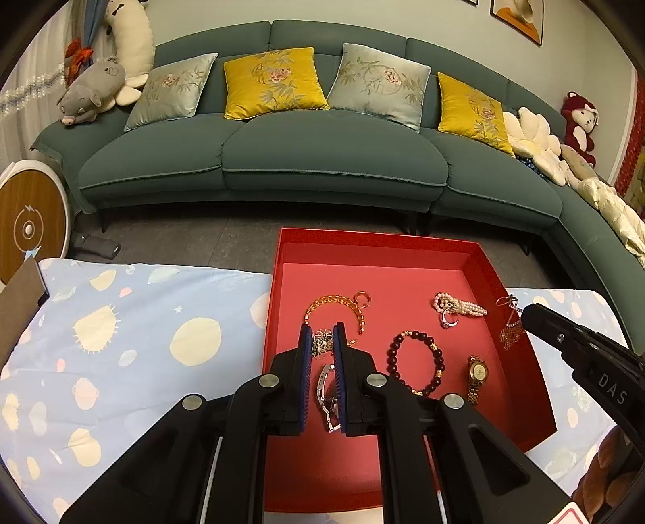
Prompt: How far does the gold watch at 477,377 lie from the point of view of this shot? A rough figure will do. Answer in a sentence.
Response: The distance between the camera and the gold watch at 477,377 comes out to 19 centimetres.

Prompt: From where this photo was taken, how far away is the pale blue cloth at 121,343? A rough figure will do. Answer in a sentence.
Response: The pale blue cloth at 121,343 is at a depth of 18 centimetres.

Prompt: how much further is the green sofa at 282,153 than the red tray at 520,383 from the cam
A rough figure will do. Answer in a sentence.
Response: The depth gap between the red tray at 520,383 and the farther green sofa at 282,153 is 47 centimetres.

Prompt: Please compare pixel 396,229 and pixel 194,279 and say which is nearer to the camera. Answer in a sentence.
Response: Depth-wise, of pixel 396,229 and pixel 194,279, the nearer is pixel 194,279.

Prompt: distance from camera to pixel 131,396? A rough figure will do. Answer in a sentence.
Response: Relative to the camera, pixel 131,396 sits at a depth of 15 centimetres.

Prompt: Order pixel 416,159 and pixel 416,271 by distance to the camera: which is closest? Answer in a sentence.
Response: Measured from the camera, the closer of pixel 416,159 and pixel 416,271 is pixel 416,271.

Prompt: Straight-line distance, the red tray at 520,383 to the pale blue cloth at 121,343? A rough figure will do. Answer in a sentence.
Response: The estimated distance from the pale blue cloth at 121,343 to the red tray at 520,383 is 40 centimetres.

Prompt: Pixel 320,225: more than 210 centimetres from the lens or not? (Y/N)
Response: N.

